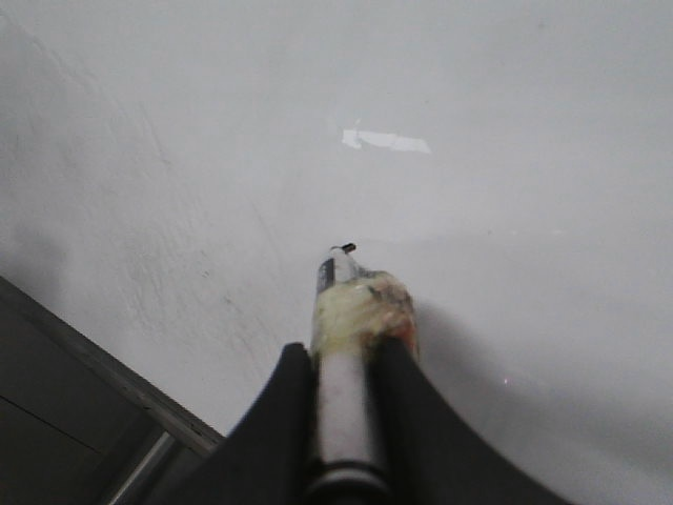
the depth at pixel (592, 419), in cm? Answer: approx. 15.2 cm
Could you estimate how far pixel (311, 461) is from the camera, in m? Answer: approx. 0.080 m
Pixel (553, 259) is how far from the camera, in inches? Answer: approx. 6.0 in
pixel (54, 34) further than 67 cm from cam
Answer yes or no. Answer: no
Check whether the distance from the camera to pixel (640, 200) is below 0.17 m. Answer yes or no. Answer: yes
